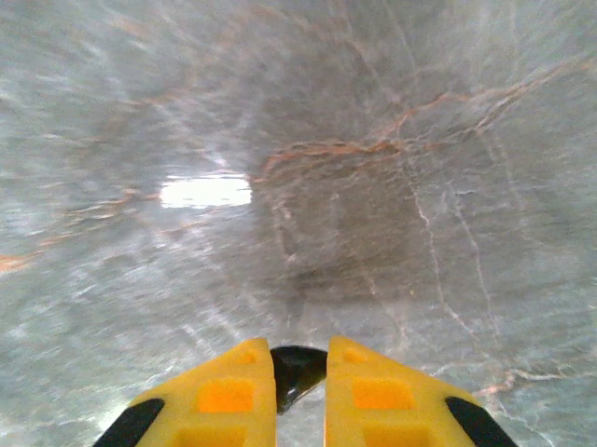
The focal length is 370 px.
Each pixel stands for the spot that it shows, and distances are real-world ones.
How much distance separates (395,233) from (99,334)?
107 mm

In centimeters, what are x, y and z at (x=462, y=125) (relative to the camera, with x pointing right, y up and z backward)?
(3.1, 1.8, -7.0)

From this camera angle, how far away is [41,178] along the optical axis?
89mm

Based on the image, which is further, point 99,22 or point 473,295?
point 473,295

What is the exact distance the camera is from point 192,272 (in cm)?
10.2

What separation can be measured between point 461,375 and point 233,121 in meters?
0.103

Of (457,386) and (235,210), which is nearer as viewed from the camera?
(235,210)

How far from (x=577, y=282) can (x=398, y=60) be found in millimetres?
70

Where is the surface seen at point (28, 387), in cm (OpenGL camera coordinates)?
(-11.7, -7.2, -15.5)

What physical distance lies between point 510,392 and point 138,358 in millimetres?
128

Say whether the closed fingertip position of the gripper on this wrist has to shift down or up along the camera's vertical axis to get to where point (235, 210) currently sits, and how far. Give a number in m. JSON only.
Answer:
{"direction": "up", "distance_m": 0.037}

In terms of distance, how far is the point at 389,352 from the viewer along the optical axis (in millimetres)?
112

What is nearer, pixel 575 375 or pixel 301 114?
pixel 301 114

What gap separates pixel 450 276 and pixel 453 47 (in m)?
0.054

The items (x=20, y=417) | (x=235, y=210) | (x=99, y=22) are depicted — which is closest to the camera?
(x=99, y=22)

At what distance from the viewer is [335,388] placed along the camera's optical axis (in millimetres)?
67

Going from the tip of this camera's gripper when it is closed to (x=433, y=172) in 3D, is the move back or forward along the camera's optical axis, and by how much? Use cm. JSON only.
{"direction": "back", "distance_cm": 1.7}

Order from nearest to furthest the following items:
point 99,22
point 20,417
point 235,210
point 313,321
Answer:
point 99,22
point 235,210
point 313,321
point 20,417

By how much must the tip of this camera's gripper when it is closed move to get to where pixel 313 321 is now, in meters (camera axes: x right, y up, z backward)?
(0.003, 0.005, -0.015)

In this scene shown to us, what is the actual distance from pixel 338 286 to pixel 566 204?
0.055 m

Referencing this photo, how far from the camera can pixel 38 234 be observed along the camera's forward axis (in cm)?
10.0

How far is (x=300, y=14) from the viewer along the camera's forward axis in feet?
0.203

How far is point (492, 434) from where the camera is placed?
0.054 m

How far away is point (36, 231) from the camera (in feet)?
0.327

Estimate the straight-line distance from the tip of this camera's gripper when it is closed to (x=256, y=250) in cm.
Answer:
3.0

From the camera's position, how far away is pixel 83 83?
7.3cm

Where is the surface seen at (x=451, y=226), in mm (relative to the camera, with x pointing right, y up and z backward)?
(34, -1, -83)
